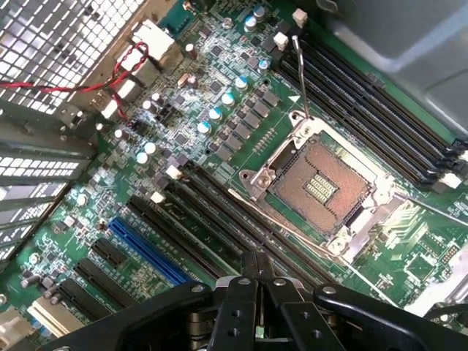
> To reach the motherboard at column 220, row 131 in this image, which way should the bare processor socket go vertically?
up
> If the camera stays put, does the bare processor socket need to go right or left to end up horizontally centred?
left
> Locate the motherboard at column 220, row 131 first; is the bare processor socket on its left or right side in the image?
right
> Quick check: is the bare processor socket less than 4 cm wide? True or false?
false
